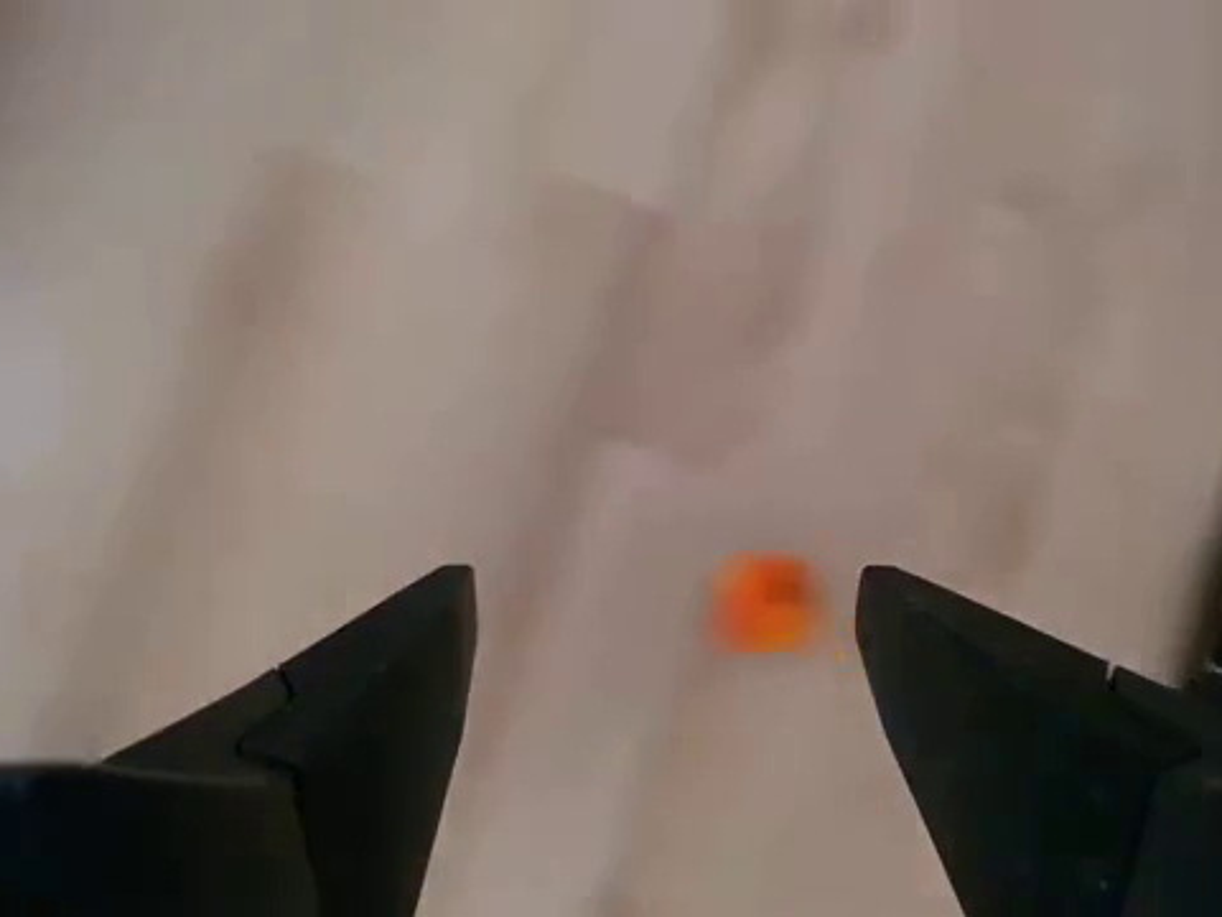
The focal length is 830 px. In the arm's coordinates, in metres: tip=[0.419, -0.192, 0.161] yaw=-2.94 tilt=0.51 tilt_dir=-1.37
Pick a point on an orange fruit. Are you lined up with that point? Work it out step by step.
Orange fruit: pixel (767, 604)
Where the gripper would land: (633, 606)
Offset right in the picture: about 0.044 m
Offset up in the picture: about 0.000 m
Picture right, in the arm's axes = (cos(yaw), sin(yaw)) = (cos(-2.94), sin(-2.94)) = (-0.980, -0.200)
Picture up, in the arm's axes = (-sin(yaw), cos(yaw)) = (0.200, -0.980)
Move = offset right * picture right + offset up * picture up = 0.044 * (-0.980, -0.200) + 0.000 * (0.200, -0.980) = (-0.043, -0.009) m
Target = tip + move = (0.419, -0.192) + (-0.043, -0.009) = (0.376, -0.201) m
Distance to move = sqrt((-0.043)^2 + (-0.009)^2) = 0.044 m
Lined up (within 0.02 m)? 0.044 >= 0.02, so no
